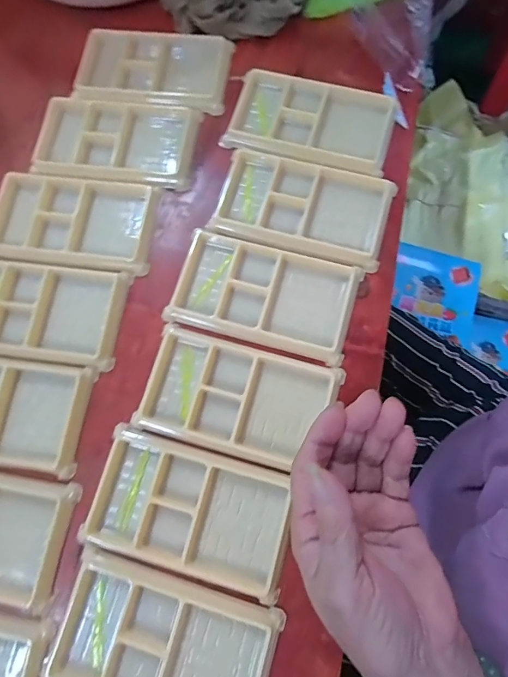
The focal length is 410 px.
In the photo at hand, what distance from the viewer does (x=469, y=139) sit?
0.86m

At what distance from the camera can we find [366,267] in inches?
12.51

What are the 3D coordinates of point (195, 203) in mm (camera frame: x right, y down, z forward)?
(-49, -114, 344)

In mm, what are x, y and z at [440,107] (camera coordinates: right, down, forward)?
(383, -474, 833)

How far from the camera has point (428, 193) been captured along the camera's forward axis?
86.6 centimetres

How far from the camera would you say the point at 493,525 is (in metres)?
0.28

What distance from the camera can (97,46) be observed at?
379 mm

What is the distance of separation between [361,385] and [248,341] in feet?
0.29

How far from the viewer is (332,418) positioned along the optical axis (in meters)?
0.22

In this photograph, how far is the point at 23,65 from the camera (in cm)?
39.1

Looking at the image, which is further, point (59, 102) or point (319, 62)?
point (319, 62)

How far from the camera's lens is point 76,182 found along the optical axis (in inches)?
13.45

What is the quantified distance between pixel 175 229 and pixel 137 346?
10.4cm

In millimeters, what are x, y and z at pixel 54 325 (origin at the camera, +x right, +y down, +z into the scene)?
(-155, -10, 316)

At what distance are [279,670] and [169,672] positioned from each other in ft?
0.22

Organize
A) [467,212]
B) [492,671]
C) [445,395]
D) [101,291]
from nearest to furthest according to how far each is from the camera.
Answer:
[492,671] → [101,291] → [445,395] → [467,212]

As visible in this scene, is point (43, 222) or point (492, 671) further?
point (43, 222)

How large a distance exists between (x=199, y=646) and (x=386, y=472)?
165 mm

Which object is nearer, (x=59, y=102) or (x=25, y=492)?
(x=25, y=492)

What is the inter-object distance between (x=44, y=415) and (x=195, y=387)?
0.374 feet

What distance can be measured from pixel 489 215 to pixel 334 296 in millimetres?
721

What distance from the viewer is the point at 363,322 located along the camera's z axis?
0.31 m

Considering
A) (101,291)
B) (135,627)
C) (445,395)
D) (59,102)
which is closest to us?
(135,627)
